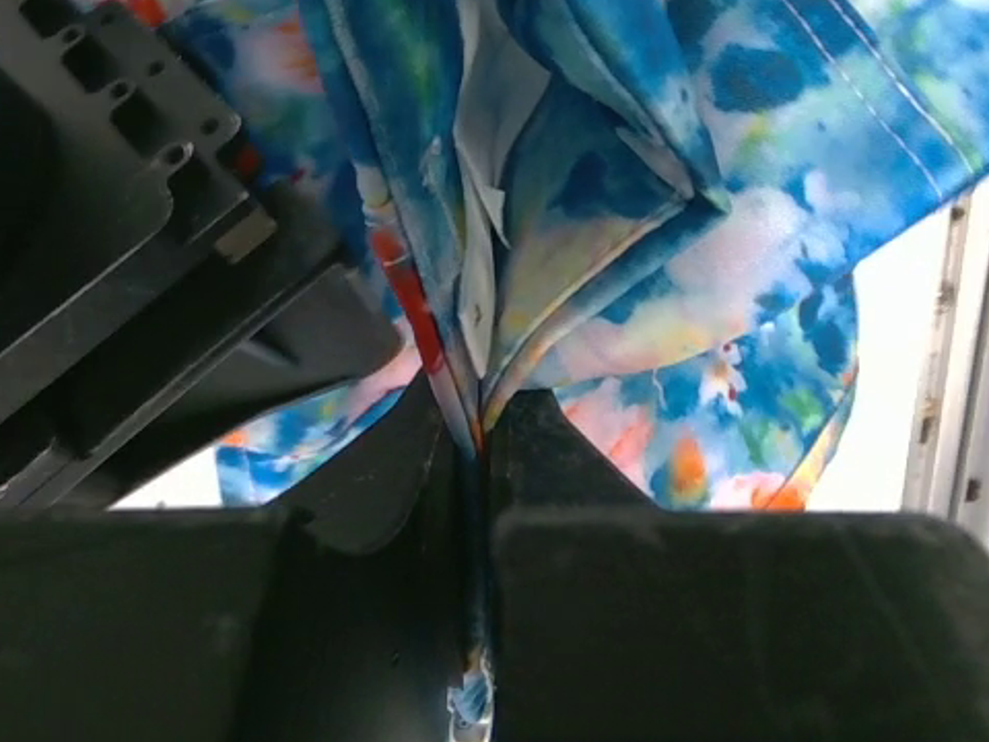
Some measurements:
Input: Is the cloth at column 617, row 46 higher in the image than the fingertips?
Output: yes
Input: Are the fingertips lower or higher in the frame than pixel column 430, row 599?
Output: higher
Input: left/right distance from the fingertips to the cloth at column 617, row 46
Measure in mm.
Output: 18mm to the right
